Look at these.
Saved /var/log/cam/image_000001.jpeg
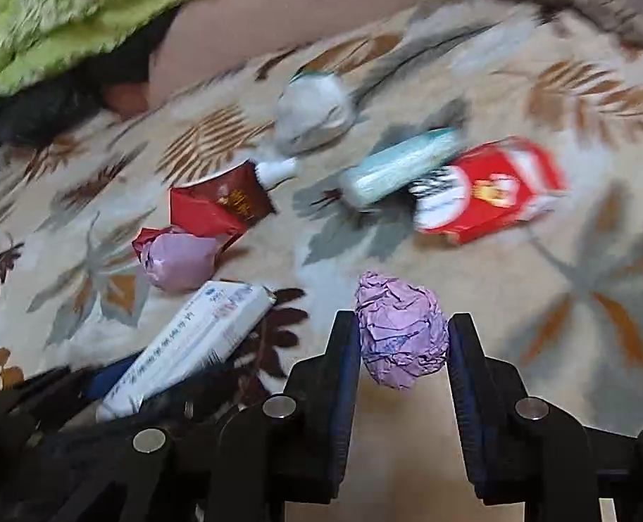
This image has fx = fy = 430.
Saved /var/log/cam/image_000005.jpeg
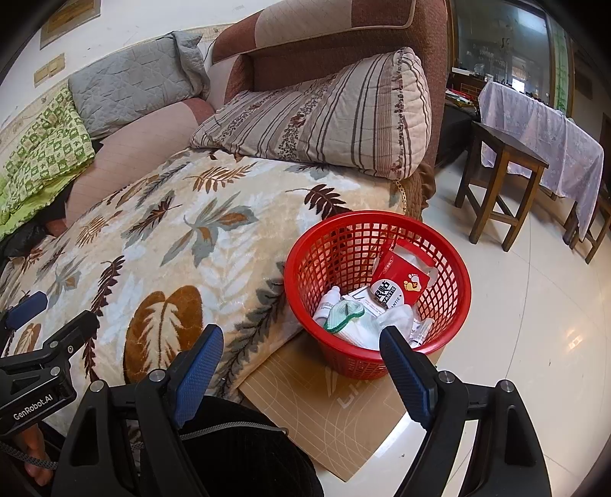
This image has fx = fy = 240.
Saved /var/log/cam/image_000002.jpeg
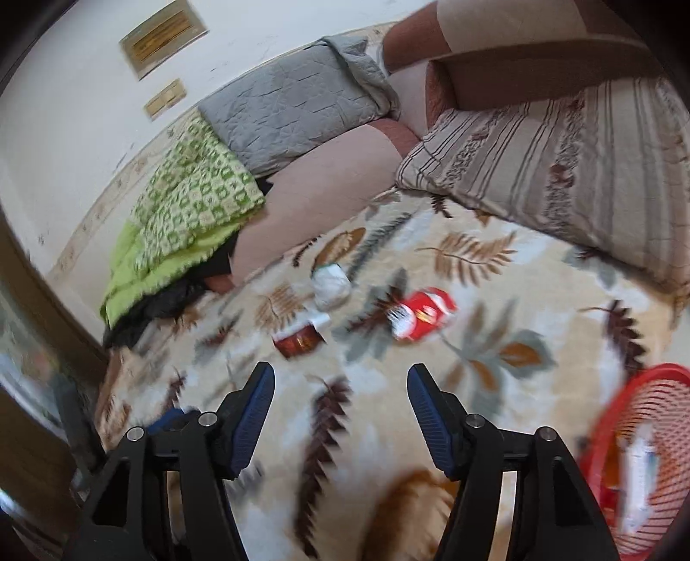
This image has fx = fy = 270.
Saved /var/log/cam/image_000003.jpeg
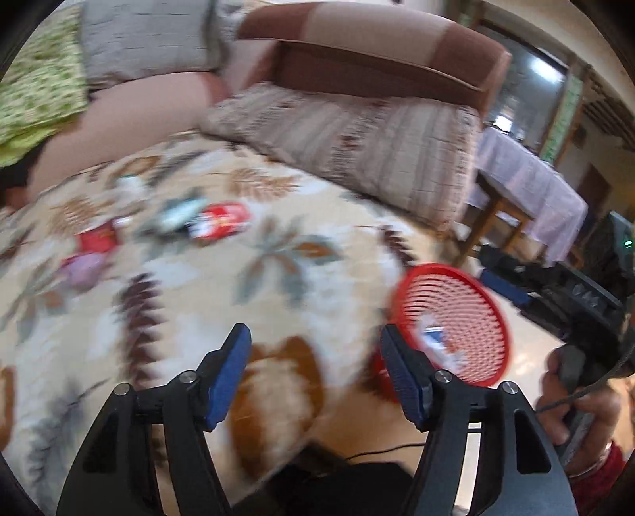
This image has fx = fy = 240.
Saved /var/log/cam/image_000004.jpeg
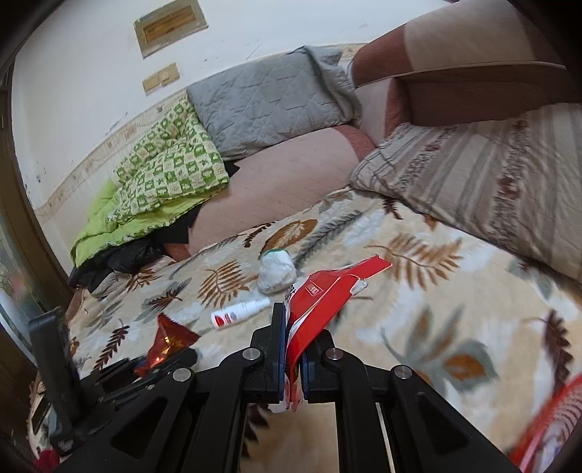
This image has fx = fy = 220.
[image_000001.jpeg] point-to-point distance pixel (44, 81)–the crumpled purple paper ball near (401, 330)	28.4 inches.
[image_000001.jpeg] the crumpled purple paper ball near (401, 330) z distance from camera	4.2 inches.
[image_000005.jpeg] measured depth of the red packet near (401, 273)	11.1 inches.
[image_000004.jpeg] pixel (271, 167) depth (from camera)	25.9 inches.
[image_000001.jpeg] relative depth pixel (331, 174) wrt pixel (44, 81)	-9.2 inches.
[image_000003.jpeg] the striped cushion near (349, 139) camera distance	19.5 inches.
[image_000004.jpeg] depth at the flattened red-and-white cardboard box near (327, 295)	4.5 inches.
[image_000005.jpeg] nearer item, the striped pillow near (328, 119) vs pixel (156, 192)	The striped pillow near (328, 119).
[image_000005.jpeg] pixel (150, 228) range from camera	14.8 inches.
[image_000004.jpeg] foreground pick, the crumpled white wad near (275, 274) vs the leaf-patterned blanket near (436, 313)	The leaf-patterned blanket.
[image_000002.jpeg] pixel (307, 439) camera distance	11.2 inches.
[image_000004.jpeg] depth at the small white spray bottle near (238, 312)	13.1 inches.
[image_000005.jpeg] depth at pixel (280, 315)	11.8 inches.
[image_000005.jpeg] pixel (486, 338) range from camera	22.0 inches.
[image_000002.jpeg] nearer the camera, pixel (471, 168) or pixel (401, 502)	Pixel (401, 502).
